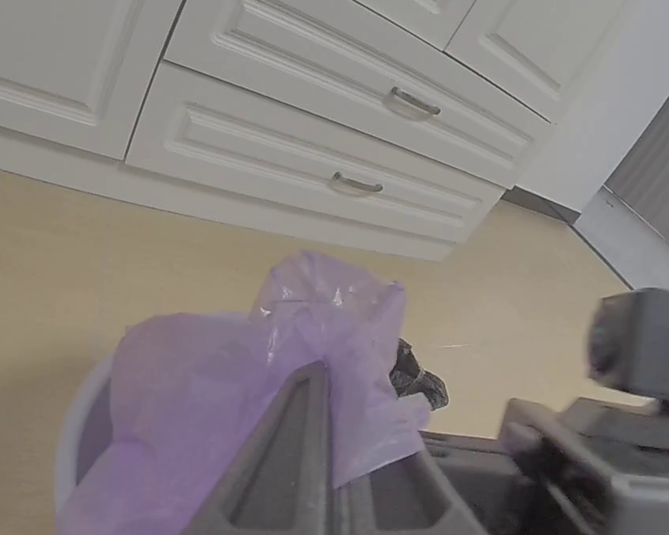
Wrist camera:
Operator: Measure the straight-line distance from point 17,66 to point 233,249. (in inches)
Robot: 17.4
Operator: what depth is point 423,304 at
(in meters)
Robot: 0.894
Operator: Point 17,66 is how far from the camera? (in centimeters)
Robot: 40.3
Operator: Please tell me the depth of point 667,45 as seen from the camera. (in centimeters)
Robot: 152.6
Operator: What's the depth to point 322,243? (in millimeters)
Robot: 857
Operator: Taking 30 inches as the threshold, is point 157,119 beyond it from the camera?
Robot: No.
